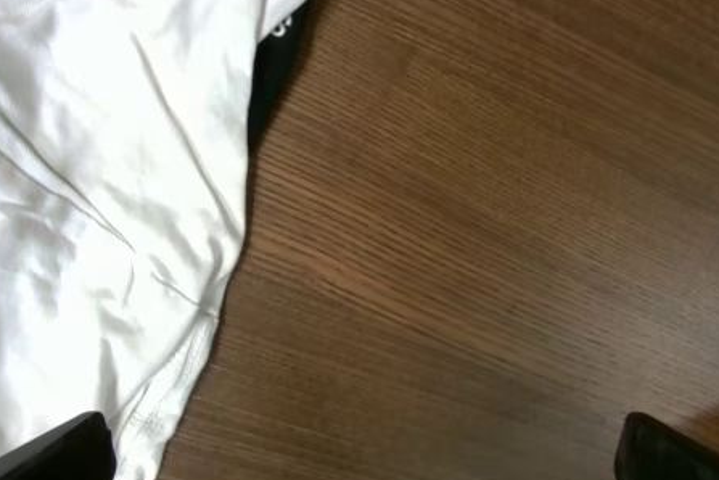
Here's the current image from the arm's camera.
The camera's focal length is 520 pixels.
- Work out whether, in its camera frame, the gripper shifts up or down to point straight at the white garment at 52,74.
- up
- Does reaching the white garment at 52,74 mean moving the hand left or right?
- left
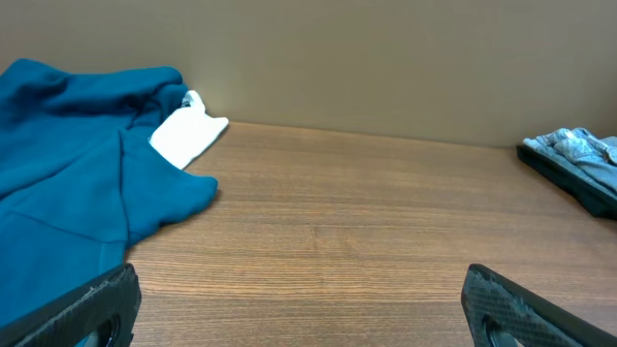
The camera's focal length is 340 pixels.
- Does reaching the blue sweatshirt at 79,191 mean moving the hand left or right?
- left
